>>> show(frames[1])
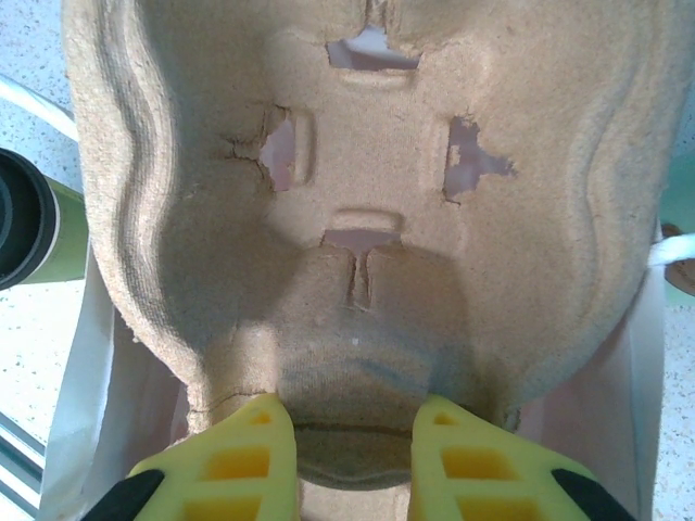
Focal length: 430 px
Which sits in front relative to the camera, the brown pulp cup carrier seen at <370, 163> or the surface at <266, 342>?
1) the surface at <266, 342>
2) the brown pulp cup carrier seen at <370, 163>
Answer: 1
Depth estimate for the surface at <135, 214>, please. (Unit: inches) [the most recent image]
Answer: 3 in
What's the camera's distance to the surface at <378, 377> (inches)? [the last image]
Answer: 3 in
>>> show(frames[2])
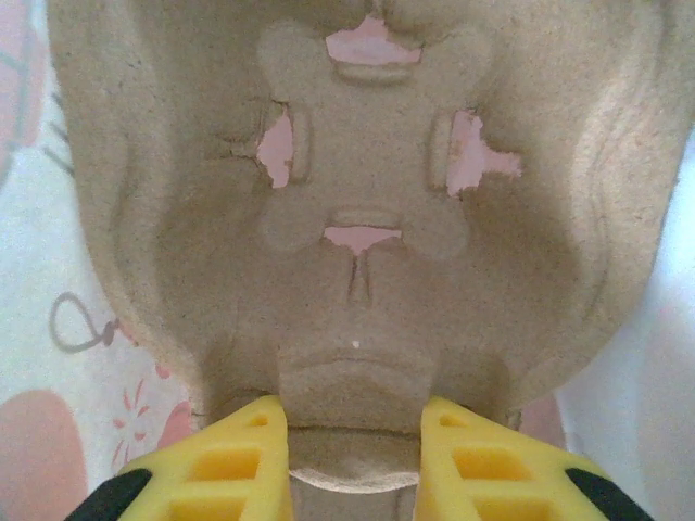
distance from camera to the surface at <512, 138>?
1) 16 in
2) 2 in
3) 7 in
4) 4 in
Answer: 4
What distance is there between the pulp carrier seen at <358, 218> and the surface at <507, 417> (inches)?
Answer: 2 in
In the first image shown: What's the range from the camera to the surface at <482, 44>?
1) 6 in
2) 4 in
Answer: 2
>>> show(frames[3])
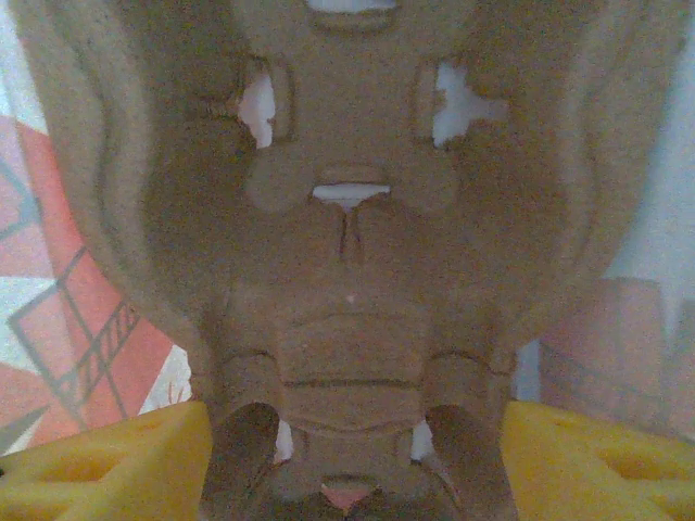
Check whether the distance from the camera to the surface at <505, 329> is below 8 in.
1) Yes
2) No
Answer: 1
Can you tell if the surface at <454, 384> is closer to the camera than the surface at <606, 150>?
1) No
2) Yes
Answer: 1
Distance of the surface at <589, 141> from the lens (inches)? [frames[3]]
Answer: 3 in
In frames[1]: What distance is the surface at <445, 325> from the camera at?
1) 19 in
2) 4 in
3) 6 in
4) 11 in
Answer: 2
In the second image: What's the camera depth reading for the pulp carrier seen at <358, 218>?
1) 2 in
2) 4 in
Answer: 2
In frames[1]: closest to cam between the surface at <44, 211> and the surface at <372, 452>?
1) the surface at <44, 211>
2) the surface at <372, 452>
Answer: 2
